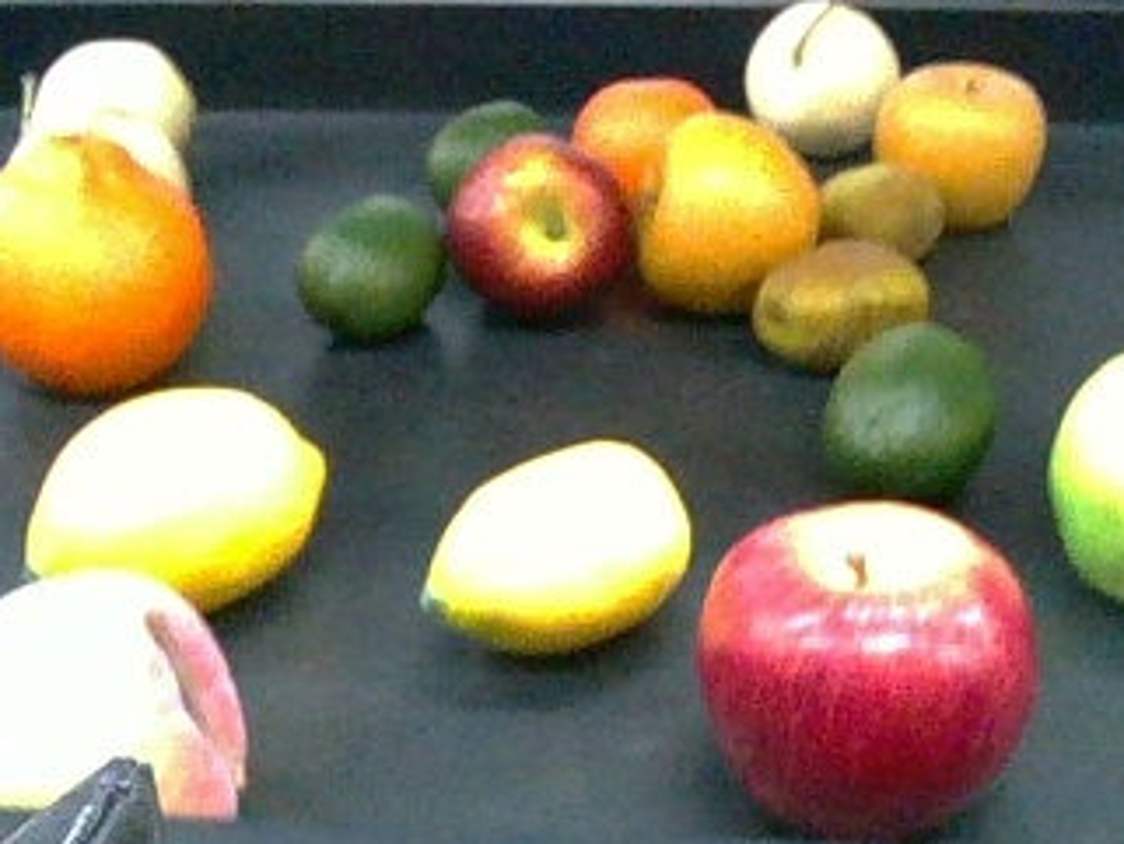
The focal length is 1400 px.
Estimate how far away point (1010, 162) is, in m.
0.705
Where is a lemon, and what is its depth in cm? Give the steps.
Position in the image: (569, 548)
Edge pixels: (431, 608), (682, 500)
Apparent size = sqrt((682 - 431)^2 + (608 - 500)^2) = 273 px
Physical size ≈ 8.4 cm
Distance = focal length * physical size / apparent size = 1400 * 8.4 / 273 = 43.1 cm
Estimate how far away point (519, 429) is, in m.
0.552
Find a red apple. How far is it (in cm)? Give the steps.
Position in the image: (863, 635)
Edge pixels: (698, 670), (1038, 670)
Apparent size = 1038 - 698 = 340 px
Physical size ≈ 8.1 cm
Distance = focal length * physical size / apparent size = 1400 * 8.1 / 340 = 33.4 cm
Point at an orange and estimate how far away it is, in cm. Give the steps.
Position in the image: (85, 267)
Edge pixels: (12, 367), (153, 175)
Apparent size = sqrt((153 - 12)^2 + (367 - 175)^2) = 238 px
Physical size ≈ 9.6 cm
Distance = focal length * physical size / apparent size = 1400 * 9.6 / 238 = 56.5 cm
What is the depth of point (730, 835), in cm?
34.7
